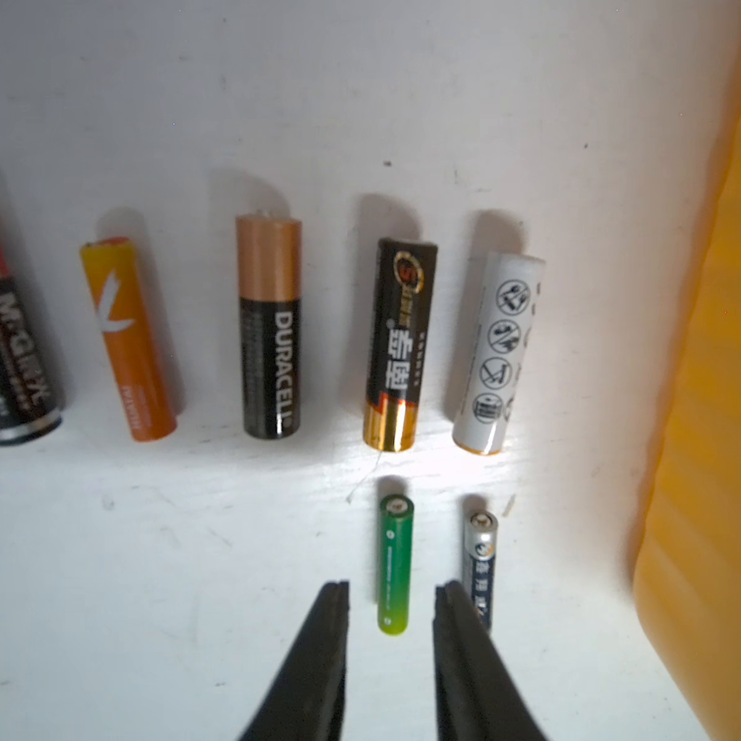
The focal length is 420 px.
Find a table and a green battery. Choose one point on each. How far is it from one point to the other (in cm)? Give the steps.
Table: pixel (65, 578), depth ≈ 11.8 cm
Green battery: pixel (396, 544), depth ≈ 12.0 cm
Gap in the image plane ≈ 9.5 cm
Depth gap = 12.0 - 11.8 = 0.2 cm
Distance = sqrt(gap in the image plane^2 + depth gap^2) = sqrt(9.5^2 + 0.2^2) = 9.5 cm
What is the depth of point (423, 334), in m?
0.097
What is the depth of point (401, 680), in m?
0.152
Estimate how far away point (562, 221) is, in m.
0.105
